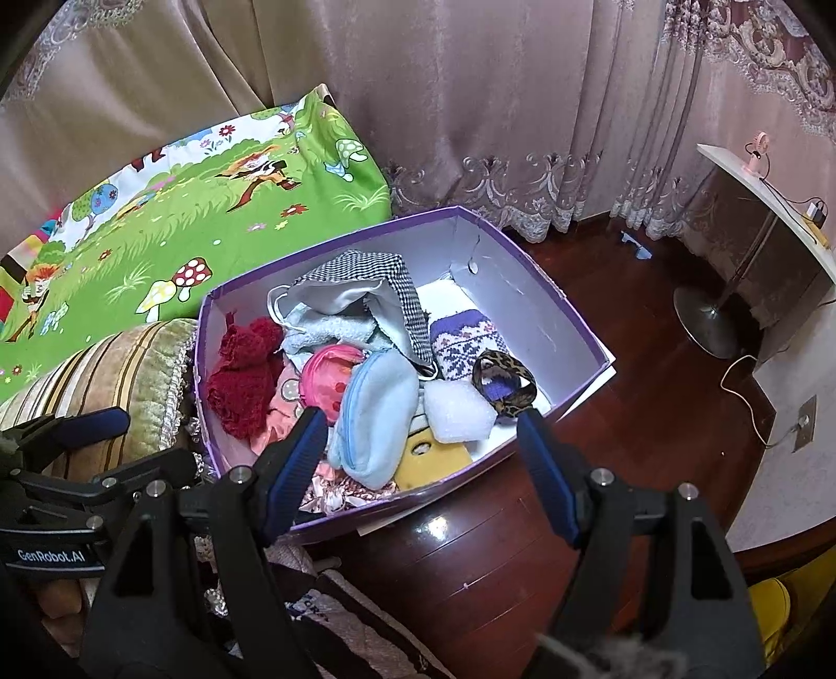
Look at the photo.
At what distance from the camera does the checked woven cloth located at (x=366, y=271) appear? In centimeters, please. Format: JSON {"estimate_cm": 28.5}
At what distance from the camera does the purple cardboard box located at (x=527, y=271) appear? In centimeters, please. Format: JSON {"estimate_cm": 30.4}
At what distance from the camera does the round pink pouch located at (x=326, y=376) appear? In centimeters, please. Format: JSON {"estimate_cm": 26.4}
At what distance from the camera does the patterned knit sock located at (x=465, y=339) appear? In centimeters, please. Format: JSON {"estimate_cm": 34.1}
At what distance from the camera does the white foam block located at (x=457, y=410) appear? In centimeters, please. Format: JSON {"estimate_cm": 25.8}
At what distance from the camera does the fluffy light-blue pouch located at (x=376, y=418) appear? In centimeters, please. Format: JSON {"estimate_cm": 23.7}
